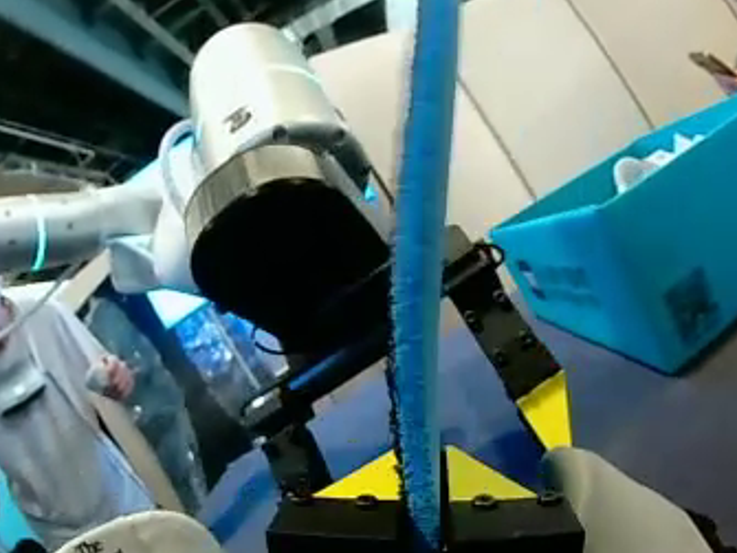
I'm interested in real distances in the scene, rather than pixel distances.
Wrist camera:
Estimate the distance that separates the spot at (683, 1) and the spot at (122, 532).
2.77 m.
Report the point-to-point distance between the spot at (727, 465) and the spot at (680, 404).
0.08 m.
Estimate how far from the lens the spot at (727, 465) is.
0.18 m.
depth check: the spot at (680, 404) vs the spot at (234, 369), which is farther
The spot at (234, 369).
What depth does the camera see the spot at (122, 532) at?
0.12 m.
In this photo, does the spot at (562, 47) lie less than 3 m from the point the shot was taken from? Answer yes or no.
Yes.
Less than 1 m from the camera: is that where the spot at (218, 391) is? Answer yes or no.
No.
